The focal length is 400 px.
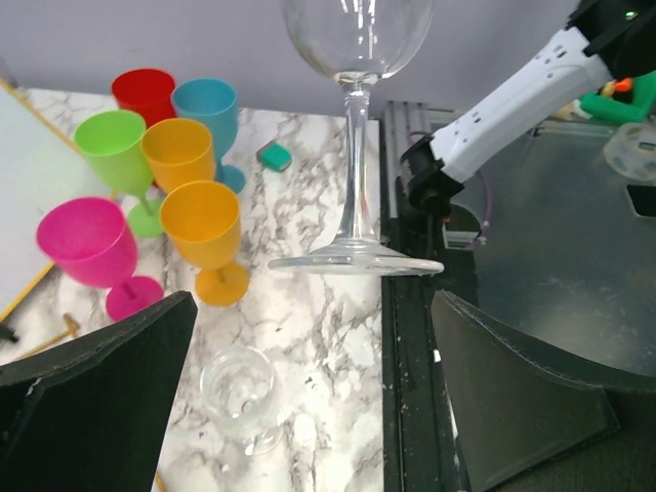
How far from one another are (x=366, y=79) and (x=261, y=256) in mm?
448

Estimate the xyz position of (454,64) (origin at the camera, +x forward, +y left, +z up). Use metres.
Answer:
(0.749, -0.231, 0.351)

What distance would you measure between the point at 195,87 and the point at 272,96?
27.6 centimetres

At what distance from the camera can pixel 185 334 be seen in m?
0.139

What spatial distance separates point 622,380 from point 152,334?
0.110m

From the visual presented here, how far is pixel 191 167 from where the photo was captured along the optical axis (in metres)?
0.476

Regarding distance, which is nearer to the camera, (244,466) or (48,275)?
(244,466)

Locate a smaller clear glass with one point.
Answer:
[238, 395]

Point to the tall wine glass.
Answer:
(357, 41)

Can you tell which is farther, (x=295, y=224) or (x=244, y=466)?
(x=295, y=224)

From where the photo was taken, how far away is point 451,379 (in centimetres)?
12.7

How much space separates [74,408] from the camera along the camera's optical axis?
0.079 meters

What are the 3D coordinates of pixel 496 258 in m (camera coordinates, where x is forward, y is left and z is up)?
(0.628, -0.259, -0.012)

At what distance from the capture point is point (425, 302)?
581 millimetres

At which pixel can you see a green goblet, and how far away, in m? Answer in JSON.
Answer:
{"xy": [111, 144], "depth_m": 0.528}

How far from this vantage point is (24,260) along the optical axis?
51.5 cm

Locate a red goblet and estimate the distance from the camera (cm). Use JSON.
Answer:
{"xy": [144, 92], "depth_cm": 56.9}

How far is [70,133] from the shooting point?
28.09 inches

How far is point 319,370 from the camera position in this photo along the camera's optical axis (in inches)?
20.11

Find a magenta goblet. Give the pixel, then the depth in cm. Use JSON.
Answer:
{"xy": [87, 241], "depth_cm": 45.6}

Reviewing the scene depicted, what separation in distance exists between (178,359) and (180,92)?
51.2 centimetres

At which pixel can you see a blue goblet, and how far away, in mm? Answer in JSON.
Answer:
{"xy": [205, 103], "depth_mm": 576}

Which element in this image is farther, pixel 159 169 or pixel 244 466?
pixel 159 169
